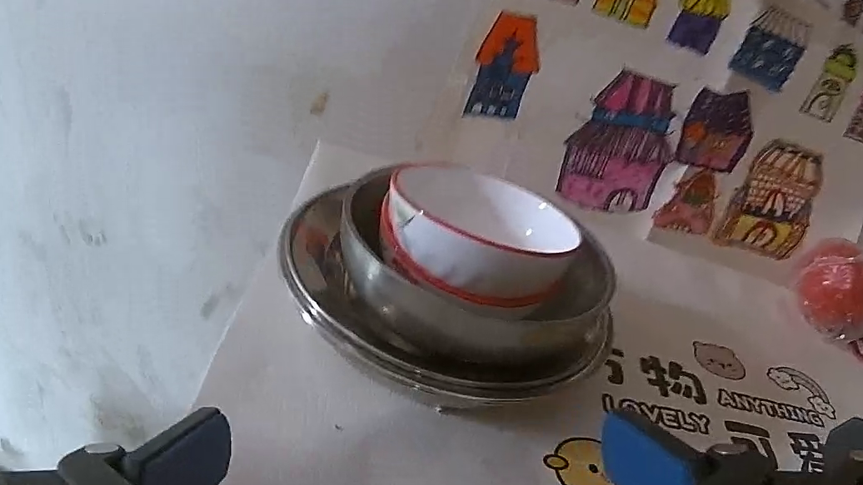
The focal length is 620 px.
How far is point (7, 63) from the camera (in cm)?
43.2
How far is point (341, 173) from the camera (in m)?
0.418
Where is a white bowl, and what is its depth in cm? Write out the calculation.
Position in the image: (500, 249)
Opposite edges: (388, 200), (564, 271)
Span in pixels = √((564 − 388)² + (271 − 200)²) = 190 px
True span ≈ 7.7 cm
Distance from the camera = focal length × true span ÷ span in pixels = 620 × 7.7 ÷ 190 = 25.1 cm
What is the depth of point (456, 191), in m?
0.292
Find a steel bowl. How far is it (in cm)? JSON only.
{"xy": [407, 309], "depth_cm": 24.1}
